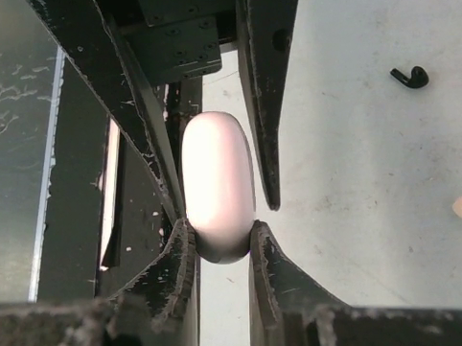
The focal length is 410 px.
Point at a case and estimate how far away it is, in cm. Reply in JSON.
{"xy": [218, 186], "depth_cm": 13.2}
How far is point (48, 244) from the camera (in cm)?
38.2
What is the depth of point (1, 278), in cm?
38.6
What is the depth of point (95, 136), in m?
0.401
